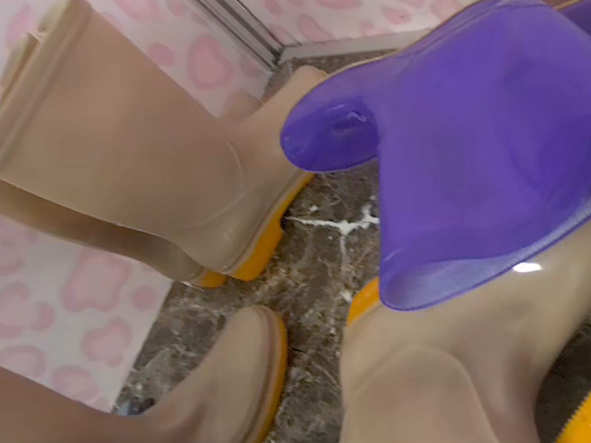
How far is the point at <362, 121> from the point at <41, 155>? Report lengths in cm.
~25.1 cm.
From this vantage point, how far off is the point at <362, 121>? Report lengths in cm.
~44.9 cm.
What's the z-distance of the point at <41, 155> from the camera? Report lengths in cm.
~42.0 cm.
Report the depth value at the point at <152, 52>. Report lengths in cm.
~71.1 cm.
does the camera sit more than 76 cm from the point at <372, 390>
No.
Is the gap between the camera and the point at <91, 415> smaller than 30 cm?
No.
